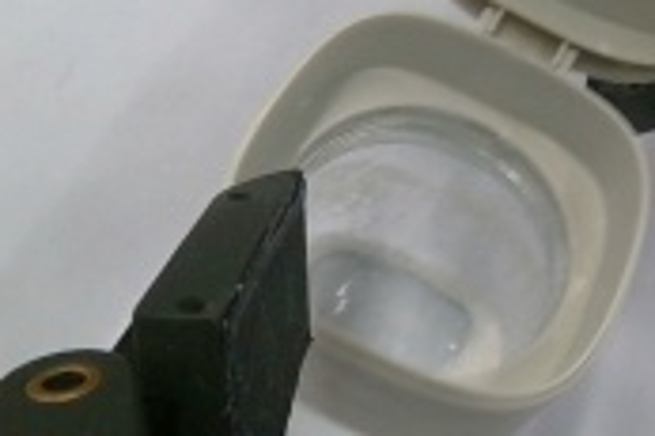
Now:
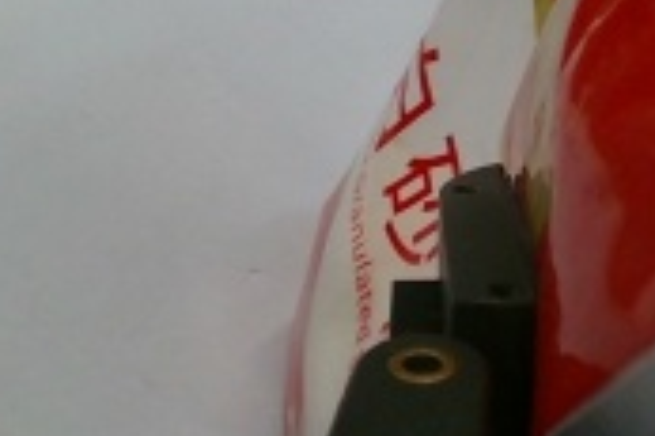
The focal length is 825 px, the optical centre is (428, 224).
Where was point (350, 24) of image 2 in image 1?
out of view
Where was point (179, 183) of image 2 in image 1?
out of view
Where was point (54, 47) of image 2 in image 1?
out of view
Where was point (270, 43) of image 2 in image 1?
out of view
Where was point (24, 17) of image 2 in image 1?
out of view
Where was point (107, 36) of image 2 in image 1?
out of view
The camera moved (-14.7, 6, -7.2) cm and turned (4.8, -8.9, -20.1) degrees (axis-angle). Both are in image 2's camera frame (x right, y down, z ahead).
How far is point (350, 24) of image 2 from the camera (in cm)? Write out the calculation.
Match in image 1: out of view, so can't triangulate
Depth by eye ≈ 29.8 cm
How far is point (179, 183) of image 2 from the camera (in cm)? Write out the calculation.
Match in image 1: out of view, so can't triangulate
Depth by eye ≈ 25.3 cm
